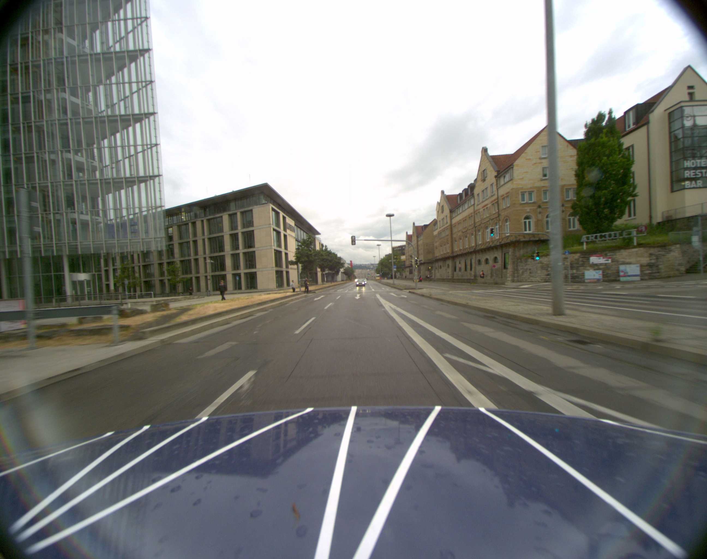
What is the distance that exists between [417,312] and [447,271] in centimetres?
5220

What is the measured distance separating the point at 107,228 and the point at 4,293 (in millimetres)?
13900

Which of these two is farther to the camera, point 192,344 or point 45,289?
point 45,289

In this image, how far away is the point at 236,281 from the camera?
153 ft

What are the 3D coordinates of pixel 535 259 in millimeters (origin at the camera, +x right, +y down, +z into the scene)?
(21587, -2692, 29770)

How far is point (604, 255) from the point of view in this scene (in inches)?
884

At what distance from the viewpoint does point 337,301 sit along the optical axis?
58.8ft

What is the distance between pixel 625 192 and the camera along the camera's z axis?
24200 mm

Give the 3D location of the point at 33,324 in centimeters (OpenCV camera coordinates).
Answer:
(-767, 100, 591)

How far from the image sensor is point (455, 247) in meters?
55.8

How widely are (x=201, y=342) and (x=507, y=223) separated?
39911 mm

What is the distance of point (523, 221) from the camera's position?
108ft

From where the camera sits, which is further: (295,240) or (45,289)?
(295,240)

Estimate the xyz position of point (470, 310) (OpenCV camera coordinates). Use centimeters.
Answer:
(507, 122, 1088)

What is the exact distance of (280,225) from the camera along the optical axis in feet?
154

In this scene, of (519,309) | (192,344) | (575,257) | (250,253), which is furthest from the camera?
(250,253)

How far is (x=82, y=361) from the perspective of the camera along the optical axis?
5.26m

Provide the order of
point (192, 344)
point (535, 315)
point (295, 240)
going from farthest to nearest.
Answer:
point (295, 240), point (535, 315), point (192, 344)

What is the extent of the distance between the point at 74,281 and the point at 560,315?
4934cm

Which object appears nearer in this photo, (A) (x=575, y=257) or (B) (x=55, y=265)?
(A) (x=575, y=257)

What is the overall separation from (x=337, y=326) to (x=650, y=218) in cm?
3743

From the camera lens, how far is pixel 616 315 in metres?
8.79

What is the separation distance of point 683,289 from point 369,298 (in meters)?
19.2
